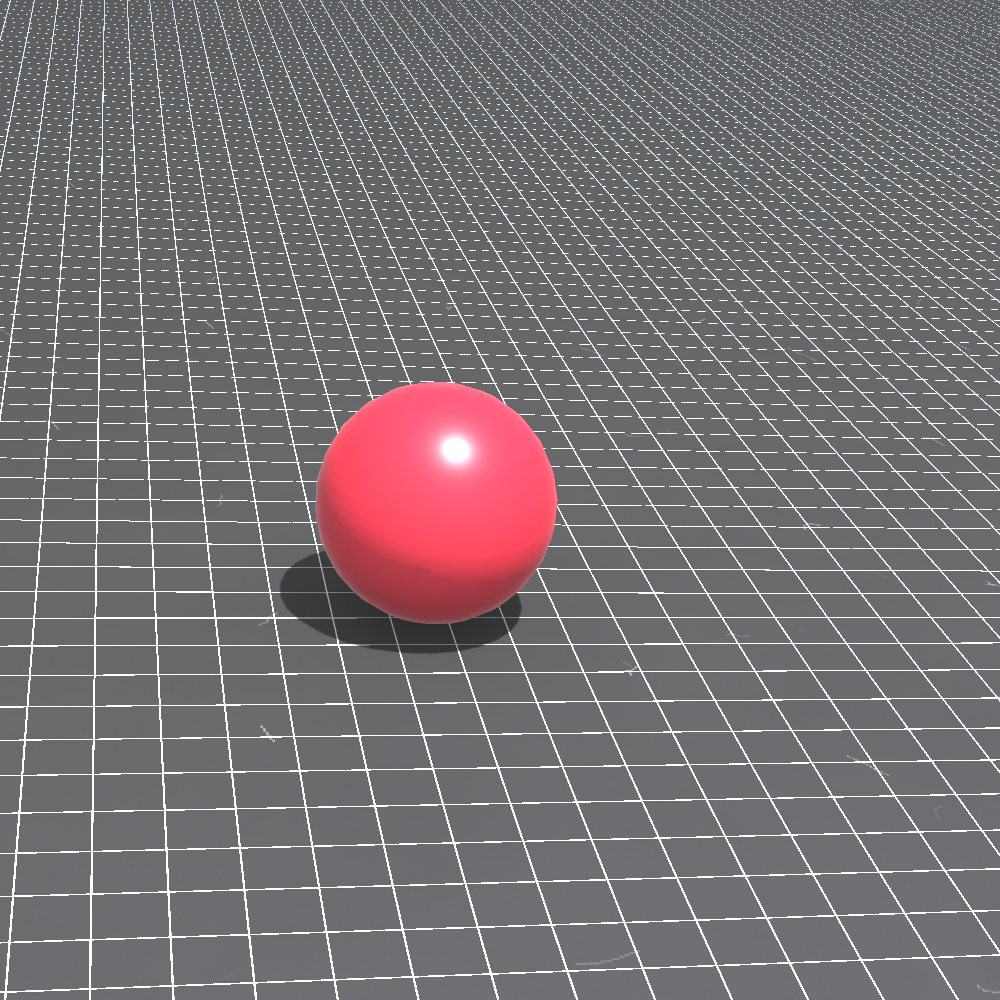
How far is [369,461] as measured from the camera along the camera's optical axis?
1.433 ft

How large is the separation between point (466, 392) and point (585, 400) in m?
0.17

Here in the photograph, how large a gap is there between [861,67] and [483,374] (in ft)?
2.21

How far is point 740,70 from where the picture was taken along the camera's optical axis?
117.4 cm

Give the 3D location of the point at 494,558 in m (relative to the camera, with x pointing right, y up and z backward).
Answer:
(-0.001, -0.013, -0.438)

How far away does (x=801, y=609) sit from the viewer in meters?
0.49

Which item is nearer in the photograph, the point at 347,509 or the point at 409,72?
the point at 347,509

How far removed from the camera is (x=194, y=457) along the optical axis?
54.5 cm

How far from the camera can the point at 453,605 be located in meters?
0.44

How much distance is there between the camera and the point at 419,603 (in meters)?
0.44

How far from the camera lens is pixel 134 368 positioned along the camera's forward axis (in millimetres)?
607

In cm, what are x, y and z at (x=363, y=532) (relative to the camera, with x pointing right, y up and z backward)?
(-3.0, -0.7, -43.7)

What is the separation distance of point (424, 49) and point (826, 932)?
85.9cm

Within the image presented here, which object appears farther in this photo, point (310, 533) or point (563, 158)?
point (563, 158)

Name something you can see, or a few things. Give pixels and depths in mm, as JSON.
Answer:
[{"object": "ball", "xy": [435, 502], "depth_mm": 431}]

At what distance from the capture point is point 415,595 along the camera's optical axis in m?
0.44

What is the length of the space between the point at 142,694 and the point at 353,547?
57 mm
